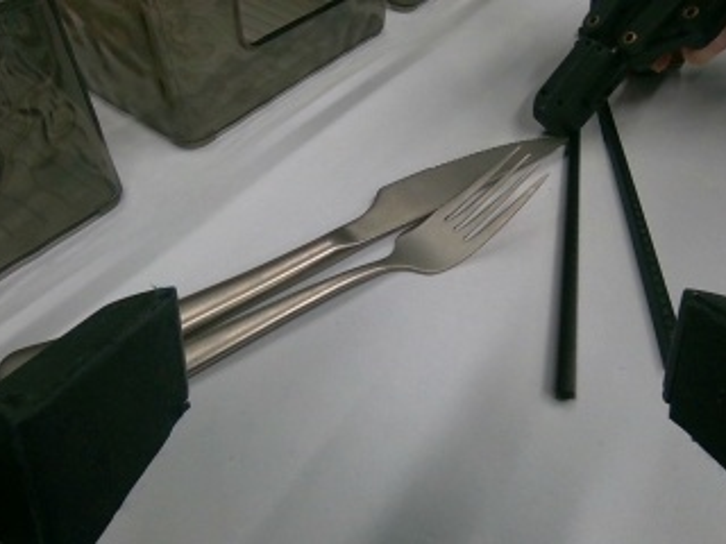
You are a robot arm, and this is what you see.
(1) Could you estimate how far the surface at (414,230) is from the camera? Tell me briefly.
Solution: I'd estimate 19.0 cm.
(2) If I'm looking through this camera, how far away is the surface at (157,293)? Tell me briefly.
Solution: Depth: 8.4 cm.
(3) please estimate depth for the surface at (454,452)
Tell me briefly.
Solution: About 14.3 cm from the camera.
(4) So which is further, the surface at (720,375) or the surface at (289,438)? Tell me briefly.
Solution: The surface at (289,438) lies farther out.
